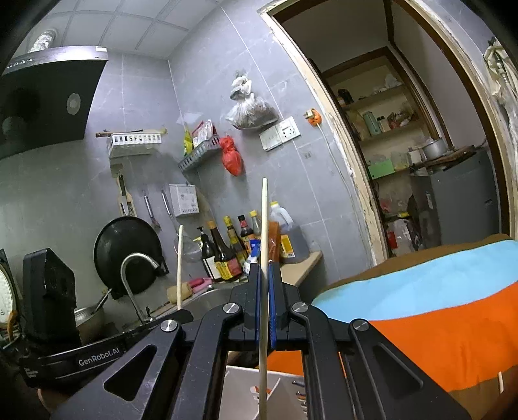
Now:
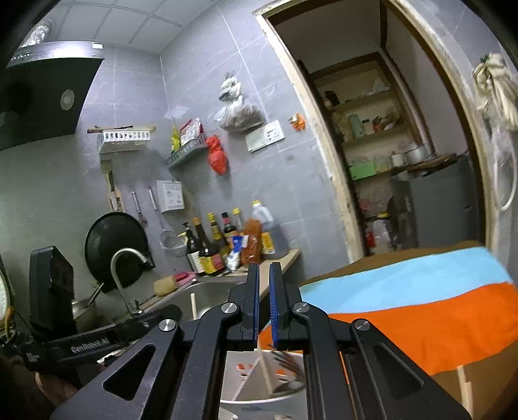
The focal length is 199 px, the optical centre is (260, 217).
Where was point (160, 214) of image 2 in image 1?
[174, 218]
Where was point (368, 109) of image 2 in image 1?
[382, 105]
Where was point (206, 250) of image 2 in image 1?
[222, 255]
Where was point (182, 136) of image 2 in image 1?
[195, 138]
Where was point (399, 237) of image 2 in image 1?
[420, 237]
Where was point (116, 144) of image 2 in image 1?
[126, 148]
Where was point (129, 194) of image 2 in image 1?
[140, 198]
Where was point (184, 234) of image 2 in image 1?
[199, 239]
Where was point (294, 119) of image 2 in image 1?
[309, 114]
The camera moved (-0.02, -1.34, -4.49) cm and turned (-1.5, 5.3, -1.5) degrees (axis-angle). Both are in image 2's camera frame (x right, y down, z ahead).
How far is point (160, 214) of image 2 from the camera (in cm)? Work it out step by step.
Match in image 1: (174, 218)
Lens distortion: too large to triangulate
Estimated depth ≈ 90.3 cm
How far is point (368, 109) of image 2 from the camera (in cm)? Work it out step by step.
Match in image 1: (382, 105)
Lens distortion: too large to triangulate
Estimated depth ≈ 161.1 cm
